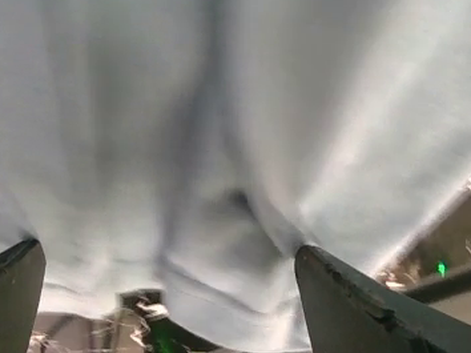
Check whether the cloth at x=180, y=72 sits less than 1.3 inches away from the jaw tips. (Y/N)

N

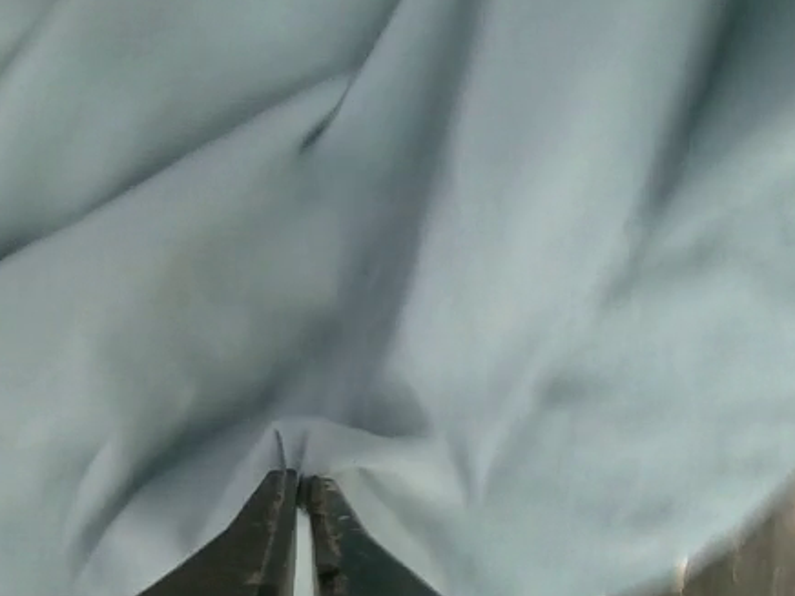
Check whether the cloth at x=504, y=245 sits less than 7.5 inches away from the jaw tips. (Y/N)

Y

